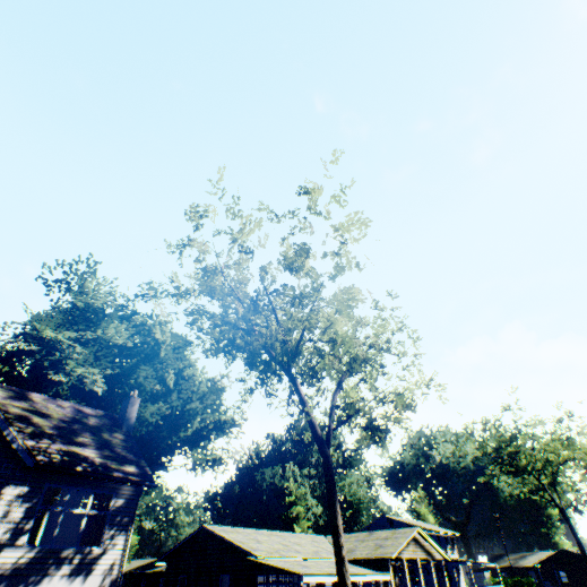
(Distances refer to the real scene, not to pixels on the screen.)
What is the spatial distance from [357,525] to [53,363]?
5706 centimetres

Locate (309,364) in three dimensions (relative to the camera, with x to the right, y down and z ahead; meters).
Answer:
(1.14, 5.33, 26.61)

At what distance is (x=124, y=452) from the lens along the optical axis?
18.2m

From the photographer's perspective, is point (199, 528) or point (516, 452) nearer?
point (199, 528)

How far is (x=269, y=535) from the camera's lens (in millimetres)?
30935

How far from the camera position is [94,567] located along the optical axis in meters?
14.1

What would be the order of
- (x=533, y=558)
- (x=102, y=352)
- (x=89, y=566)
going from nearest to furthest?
(x=89, y=566), (x=102, y=352), (x=533, y=558)

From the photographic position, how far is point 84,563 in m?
13.9

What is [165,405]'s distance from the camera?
165 ft

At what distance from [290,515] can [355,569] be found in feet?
99.2

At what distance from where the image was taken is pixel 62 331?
40023 mm

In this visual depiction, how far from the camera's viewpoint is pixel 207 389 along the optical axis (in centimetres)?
5414

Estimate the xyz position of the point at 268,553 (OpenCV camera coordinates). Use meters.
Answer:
(-1.75, 18.16, 25.06)

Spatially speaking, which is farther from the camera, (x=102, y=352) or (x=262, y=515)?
(x=262, y=515)

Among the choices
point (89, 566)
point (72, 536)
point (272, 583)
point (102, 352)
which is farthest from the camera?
point (102, 352)

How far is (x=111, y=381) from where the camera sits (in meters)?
49.0

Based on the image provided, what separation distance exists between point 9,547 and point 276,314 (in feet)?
48.8

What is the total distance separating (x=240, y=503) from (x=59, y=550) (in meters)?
56.6

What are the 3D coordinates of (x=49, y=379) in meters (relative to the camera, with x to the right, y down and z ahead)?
(-25.12, 8.95, 36.97)

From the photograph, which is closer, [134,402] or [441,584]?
[134,402]

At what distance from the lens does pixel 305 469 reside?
64922 mm

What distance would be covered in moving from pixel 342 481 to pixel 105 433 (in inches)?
2113

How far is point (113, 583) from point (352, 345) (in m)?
14.0
